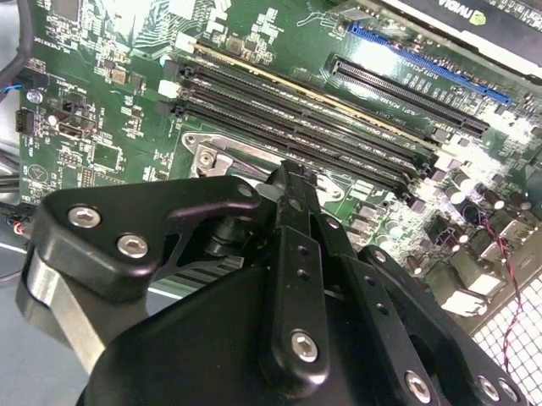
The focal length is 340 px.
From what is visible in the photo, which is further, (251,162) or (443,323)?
(251,162)

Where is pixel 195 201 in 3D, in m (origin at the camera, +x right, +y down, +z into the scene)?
(-0.020, 0.000, 0.093)

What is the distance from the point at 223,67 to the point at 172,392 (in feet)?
0.505

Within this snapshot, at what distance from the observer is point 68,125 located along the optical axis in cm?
17.8

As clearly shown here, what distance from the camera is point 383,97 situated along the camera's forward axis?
0.559 feet

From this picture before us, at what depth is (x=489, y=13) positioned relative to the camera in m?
0.099

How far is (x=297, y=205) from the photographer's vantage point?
0.396ft

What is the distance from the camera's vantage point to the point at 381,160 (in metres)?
0.193

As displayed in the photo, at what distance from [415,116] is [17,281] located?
0.263 metres

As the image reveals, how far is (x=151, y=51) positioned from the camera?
0.171 meters

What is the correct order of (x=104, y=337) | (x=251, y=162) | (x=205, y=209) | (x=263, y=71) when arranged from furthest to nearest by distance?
(x=251, y=162), (x=263, y=71), (x=205, y=209), (x=104, y=337)

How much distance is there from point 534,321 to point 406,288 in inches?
5.32

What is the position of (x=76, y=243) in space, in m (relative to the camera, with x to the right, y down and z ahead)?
(-0.037, 0.008, 0.064)

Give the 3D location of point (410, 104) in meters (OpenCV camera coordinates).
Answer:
(0.072, -0.049, 0.170)

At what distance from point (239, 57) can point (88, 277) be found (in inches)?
5.44

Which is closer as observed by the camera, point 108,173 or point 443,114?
point 443,114

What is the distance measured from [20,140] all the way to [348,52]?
195mm

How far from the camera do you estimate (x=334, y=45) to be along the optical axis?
16.6cm

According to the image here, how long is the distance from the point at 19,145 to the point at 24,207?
41mm

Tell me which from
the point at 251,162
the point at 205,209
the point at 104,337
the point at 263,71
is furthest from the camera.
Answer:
the point at 251,162

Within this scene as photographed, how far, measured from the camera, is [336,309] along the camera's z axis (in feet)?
0.285

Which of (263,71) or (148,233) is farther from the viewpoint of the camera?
(263,71)

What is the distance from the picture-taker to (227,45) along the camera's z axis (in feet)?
0.548
